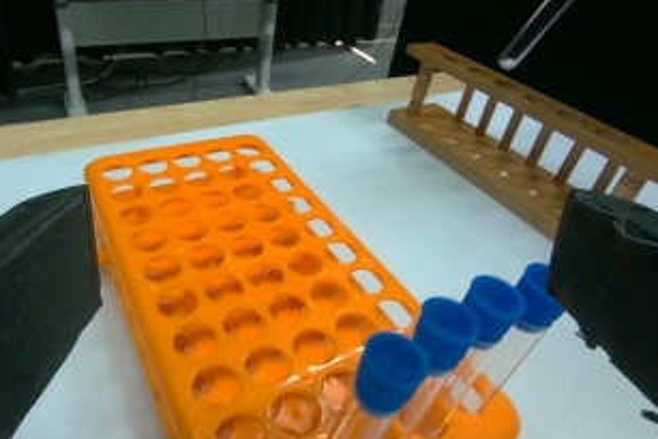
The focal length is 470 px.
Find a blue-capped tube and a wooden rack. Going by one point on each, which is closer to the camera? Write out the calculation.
Blue-capped tube: at (391, 373), depth ≈ 11.6 cm
Wooden rack: at (506, 174), depth ≈ 41.2 cm
Compare the depths: 11.6 < 41.2
Answer: blue-capped tube
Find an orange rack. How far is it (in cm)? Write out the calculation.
Pixel: (258, 294)
Edge pixels: (132, 329), (359, 244)
Apparent span = sqrt((359 - 132)^2 + (329 - 244)^2) = 242 px
Physical span ≈ 12.3 cm
Depth = focal length * physical span / apparent span = 470 * 12.3 / 242 = 23.9 cm
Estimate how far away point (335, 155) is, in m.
0.43
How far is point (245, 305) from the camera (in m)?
0.21
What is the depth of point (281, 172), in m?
0.31
